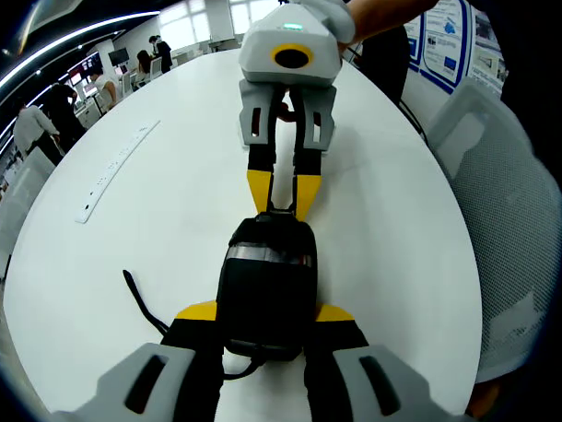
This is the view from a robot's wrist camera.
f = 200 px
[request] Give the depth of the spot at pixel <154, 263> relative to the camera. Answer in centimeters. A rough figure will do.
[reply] I'd estimate 16 centimeters.
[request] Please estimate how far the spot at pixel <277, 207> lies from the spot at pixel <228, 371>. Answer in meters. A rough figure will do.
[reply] Estimated: 0.16 meters.
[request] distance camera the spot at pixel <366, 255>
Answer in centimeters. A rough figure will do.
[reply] Estimated at 17 centimeters.
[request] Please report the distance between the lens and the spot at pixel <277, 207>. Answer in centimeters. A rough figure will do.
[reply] Looks like 20 centimeters.
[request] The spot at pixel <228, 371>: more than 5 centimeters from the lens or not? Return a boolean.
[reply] true
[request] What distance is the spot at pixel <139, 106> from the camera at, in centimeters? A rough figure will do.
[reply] It's 50 centimeters away.
